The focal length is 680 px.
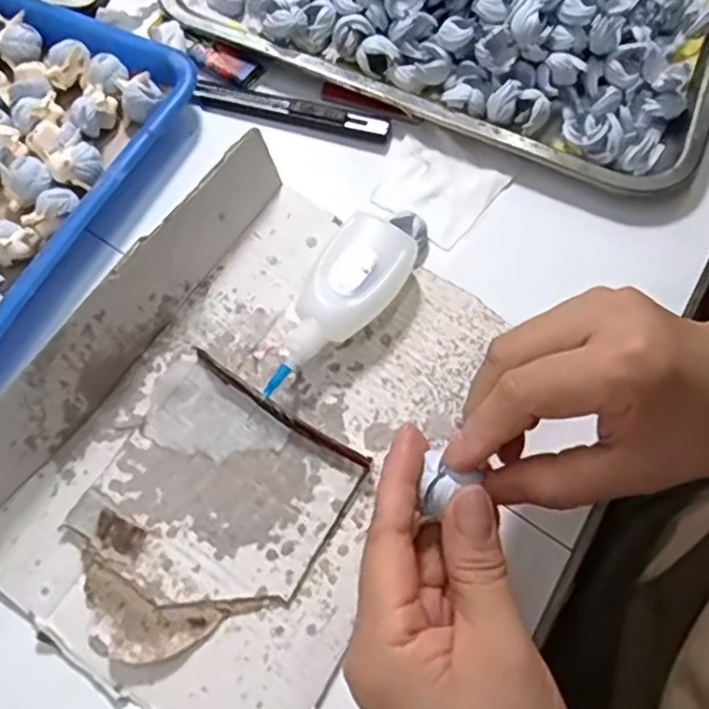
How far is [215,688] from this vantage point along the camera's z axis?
295mm

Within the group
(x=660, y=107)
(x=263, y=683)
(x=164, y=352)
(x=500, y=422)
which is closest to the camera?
(x=500, y=422)

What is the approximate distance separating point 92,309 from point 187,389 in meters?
0.060

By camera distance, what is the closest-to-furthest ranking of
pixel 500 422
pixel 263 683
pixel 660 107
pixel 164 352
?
pixel 500 422 < pixel 263 683 < pixel 164 352 < pixel 660 107

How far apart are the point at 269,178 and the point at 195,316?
0.086m

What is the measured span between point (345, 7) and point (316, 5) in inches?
0.89

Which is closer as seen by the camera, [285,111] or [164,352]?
[164,352]

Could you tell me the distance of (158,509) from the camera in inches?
12.34

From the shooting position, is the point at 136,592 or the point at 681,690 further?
the point at 136,592

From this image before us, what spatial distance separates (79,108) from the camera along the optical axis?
14.30 inches

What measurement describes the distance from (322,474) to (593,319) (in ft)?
0.467

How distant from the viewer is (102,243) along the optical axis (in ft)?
1.190

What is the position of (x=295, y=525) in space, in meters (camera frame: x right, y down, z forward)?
(-0.026, 0.073, 0.313)

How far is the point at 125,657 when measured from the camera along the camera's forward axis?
0.955 ft

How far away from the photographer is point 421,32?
0.391 metres

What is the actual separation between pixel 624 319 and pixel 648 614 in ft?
0.536

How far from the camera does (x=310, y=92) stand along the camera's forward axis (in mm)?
397

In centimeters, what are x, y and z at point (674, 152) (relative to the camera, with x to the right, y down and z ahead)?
(18.2, -11.5, 37.8)

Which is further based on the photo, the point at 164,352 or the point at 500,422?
the point at 164,352

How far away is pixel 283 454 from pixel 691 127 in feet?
0.947

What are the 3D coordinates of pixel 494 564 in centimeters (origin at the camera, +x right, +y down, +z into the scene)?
(4.7, 7.0, 24.7)

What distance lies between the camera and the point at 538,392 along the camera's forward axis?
0.776 feet

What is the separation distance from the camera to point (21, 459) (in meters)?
0.303
